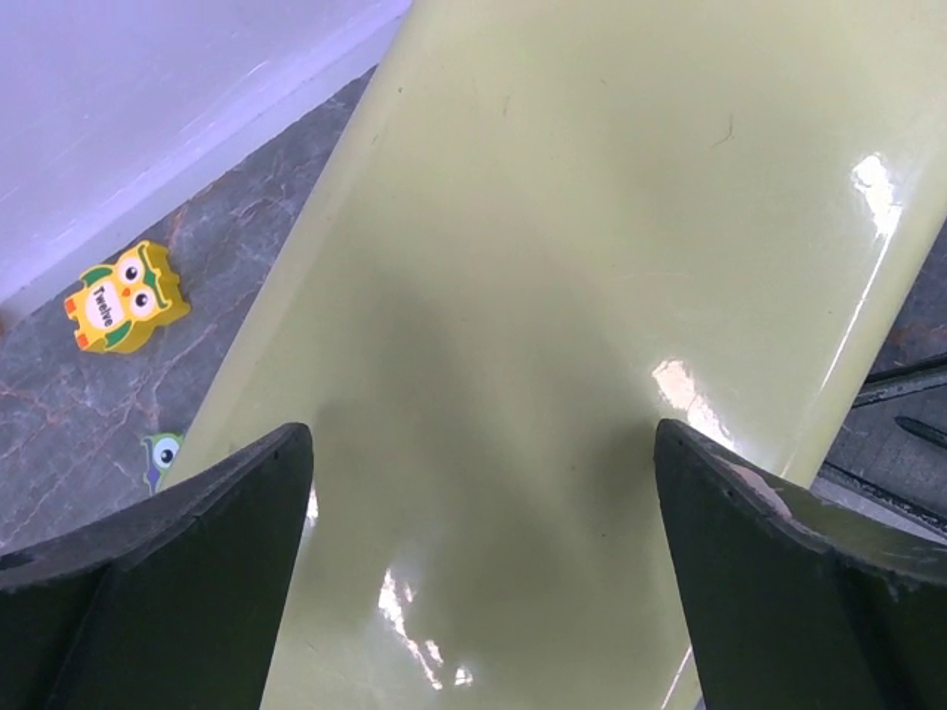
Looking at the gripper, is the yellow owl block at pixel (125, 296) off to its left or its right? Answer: left
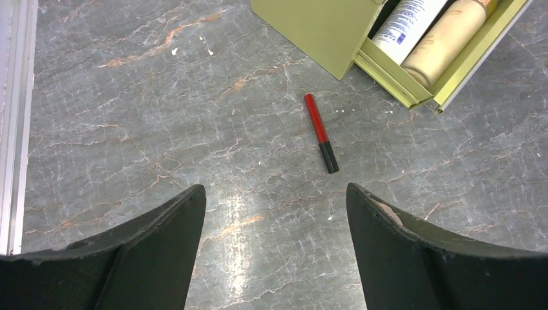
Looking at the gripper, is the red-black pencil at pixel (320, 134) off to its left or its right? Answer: right
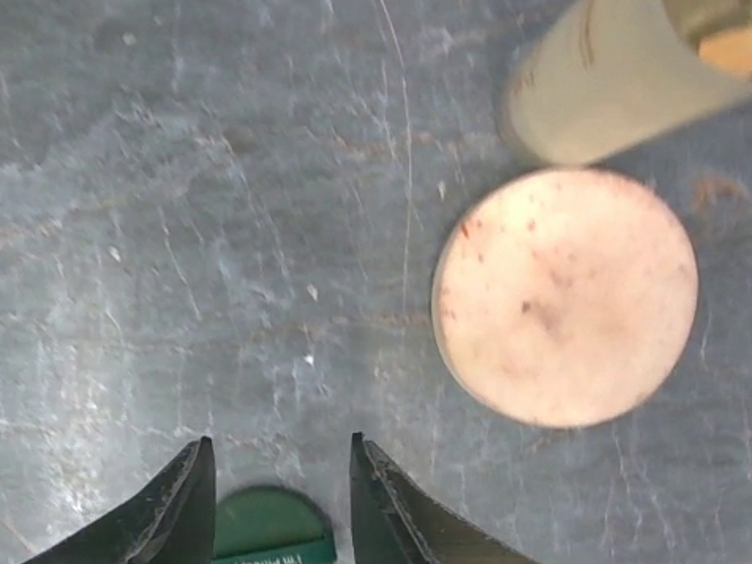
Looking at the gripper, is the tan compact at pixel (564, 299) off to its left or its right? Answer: right
